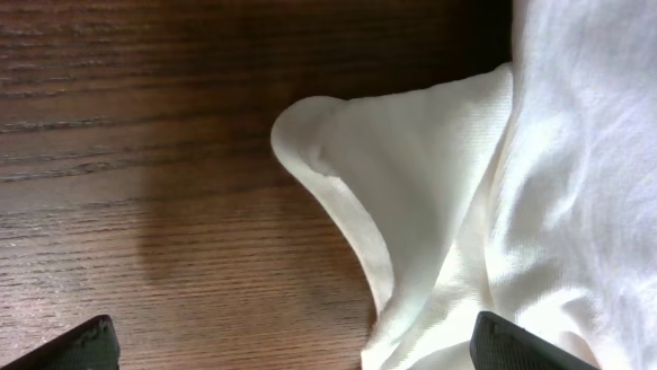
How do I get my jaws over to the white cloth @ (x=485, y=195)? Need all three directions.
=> 5.7 centimeters right, 2.6 centimeters up and 3.0 centimeters forward, relative to the hand.
